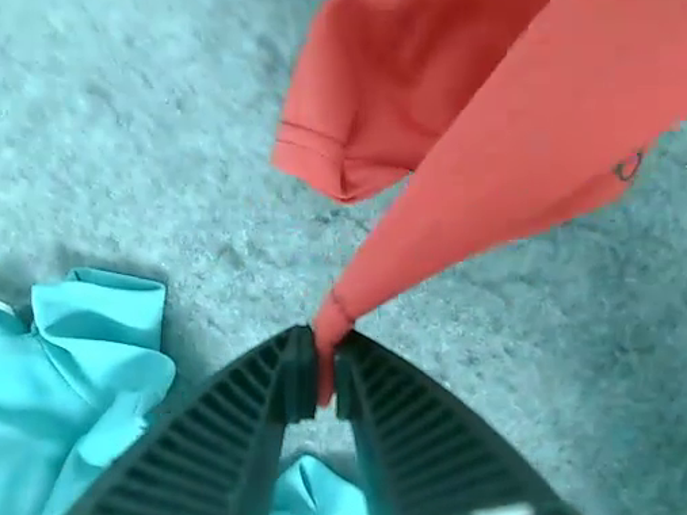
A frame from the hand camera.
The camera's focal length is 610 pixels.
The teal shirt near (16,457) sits 264 millimeters from the camera.
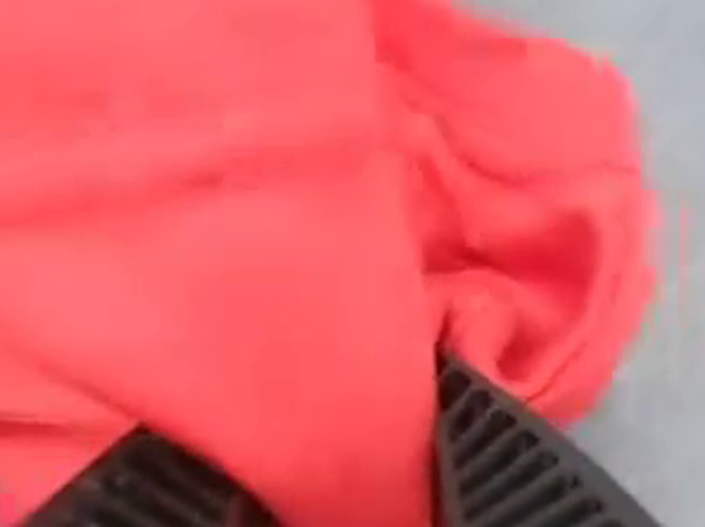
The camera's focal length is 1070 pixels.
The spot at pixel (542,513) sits 100 millimeters from the camera.
